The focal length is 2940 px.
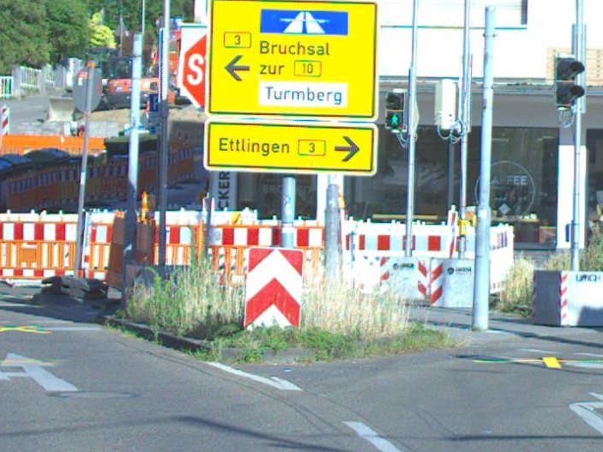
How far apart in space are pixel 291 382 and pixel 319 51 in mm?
6501

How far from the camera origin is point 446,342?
28501 mm

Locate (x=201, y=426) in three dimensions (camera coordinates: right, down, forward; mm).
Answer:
(-662, 1316, 19421)

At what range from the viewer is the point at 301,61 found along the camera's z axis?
95.7ft

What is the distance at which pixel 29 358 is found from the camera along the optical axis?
26221 millimetres

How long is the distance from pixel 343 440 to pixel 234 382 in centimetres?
494

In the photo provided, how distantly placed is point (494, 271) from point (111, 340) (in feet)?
28.3

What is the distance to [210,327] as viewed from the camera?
94.5 ft

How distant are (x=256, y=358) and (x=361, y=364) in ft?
3.10

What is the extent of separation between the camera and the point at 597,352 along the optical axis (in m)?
28.1

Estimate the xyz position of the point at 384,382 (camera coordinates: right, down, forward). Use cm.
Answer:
(68, 125, 2380)

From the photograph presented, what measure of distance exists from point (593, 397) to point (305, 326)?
5.22 m

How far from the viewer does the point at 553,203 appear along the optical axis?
49.1 meters

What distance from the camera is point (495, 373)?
81.7ft

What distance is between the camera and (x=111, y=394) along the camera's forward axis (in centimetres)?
2236

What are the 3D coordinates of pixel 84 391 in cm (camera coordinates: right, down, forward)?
(-164, 124, 2223)

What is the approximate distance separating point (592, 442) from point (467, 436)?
3.64ft

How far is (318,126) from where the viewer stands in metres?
29.2
